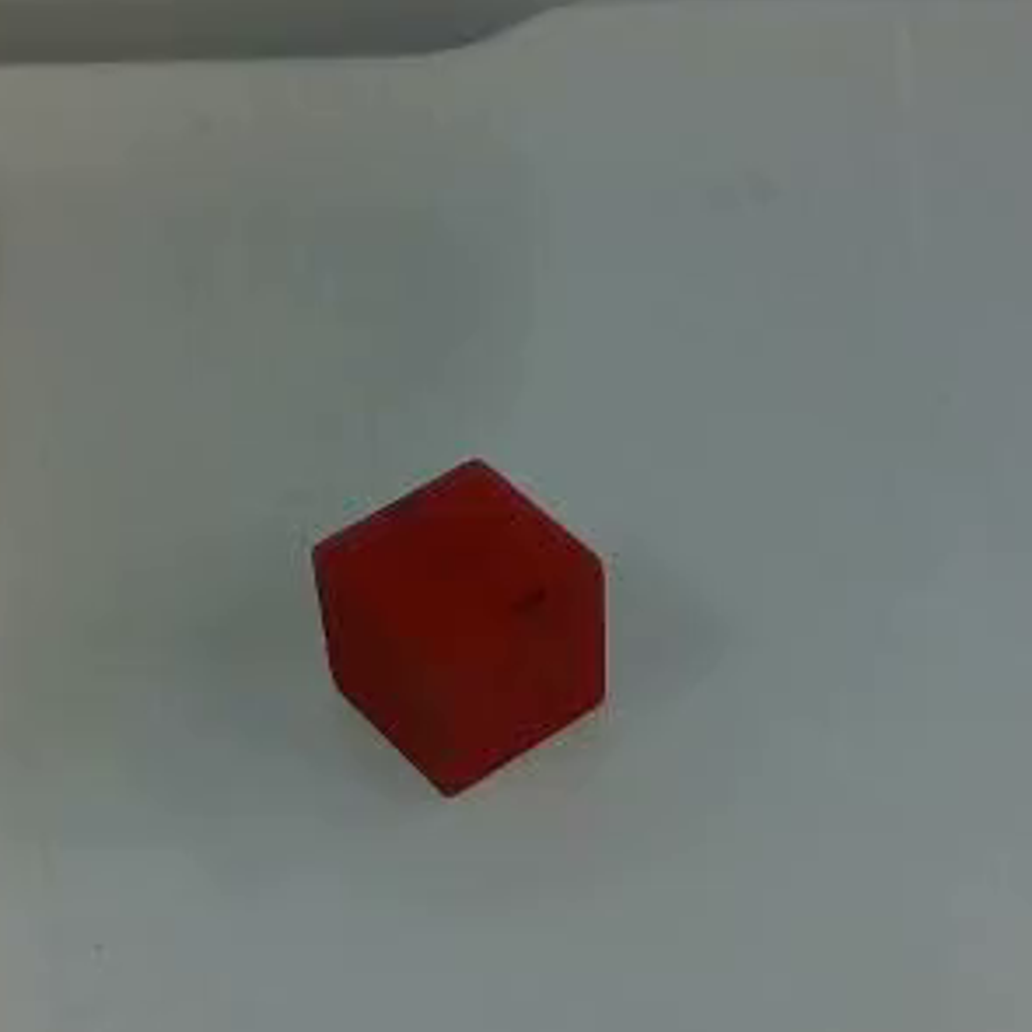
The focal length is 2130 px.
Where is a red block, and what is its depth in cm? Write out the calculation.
Pixel: (460, 592)
Endpoints: (395, 504), (540, 739)
Size in the image = √((540 - 395)² + (739 - 504)²) = 276 px
Physical size ≈ 6.4 cm
Distance from the camera = focal length · physical size / size in the image = 2130 · 6.4 / 276 = 49.4 cm
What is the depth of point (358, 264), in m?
0.638
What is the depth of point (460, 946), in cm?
47.0
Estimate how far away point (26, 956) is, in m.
0.478
